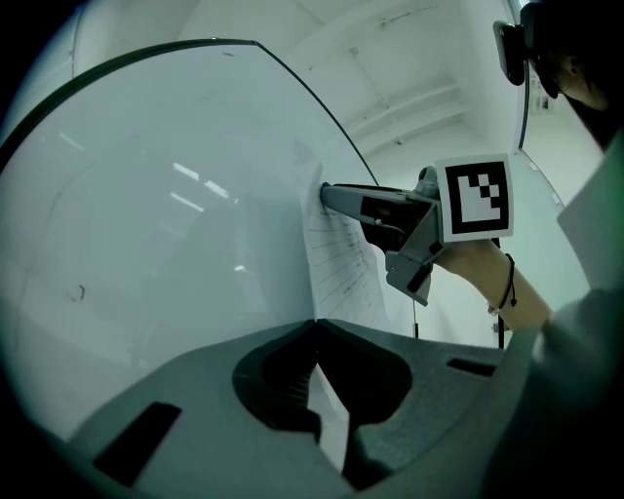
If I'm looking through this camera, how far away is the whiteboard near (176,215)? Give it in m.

The whiteboard near (176,215) lies at roughly 0.067 meters from the camera.

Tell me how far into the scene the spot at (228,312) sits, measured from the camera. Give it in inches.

In camera coordinates, the spot at (228,312) has a depth of 3.9 inches.

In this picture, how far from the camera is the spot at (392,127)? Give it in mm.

The camera sees the spot at (392,127) at a depth of 1722 millimeters.

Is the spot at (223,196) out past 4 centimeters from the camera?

yes

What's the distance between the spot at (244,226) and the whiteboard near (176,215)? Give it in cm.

The direct distance between the spot at (244,226) and the whiteboard near (176,215) works out to 4.5 centimeters.

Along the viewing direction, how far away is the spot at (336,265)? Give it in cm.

Seen from the camera, the spot at (336,265) lies at a depth of 17.8 centimeters.

